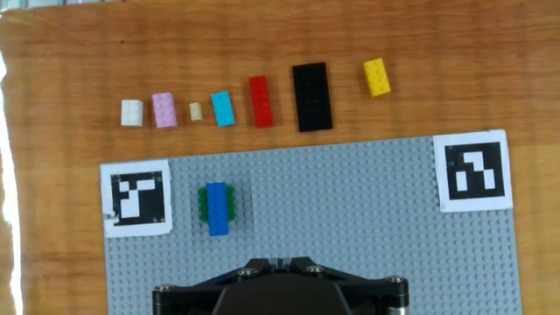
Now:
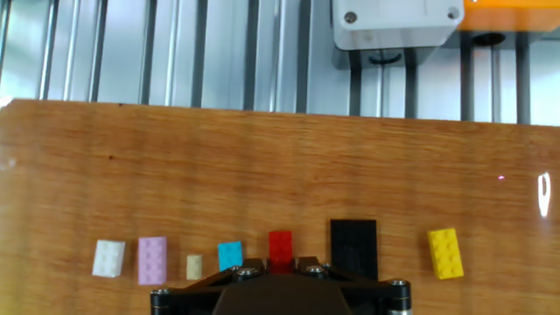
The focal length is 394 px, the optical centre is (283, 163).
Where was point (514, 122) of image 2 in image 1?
out of view
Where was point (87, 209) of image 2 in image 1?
[110, 82]
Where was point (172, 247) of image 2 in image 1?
[178, 101]
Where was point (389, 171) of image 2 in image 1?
[332, 25]
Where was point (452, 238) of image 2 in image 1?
[380, 65]
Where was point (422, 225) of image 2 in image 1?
[359, 62]
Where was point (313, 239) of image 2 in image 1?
[281, 83]
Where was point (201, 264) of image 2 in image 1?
[201, 109]
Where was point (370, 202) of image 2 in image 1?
[320, 50]
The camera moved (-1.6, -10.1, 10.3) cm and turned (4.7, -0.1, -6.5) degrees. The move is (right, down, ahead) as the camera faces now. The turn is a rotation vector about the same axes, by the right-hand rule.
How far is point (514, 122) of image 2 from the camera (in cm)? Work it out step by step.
Match in image 1: out of view, so can't triangulate
Estimated depth ≈ 28.7 cm
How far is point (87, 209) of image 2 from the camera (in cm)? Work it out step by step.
Match in image 1: (110, 82)
Lens distortion: small
Corrected for the turn = (110, 82) rotated by (-4.7, 0.1, 6.5) degrees = (122, 97)
Parallax in y = 97 − 209 = -112 px
Pixels from centre = 97 − 163 = -66 px
Depth = (focal length × move down − pixels from centre × move ahead) ÷ parallax = (394 × (-10.1) − (-66) × 10.3) ÷ (-112) = (-3979.4 − (-679.8)) ÷ (-112) = -3299.6 ÷ (-112) = 29.5 cm
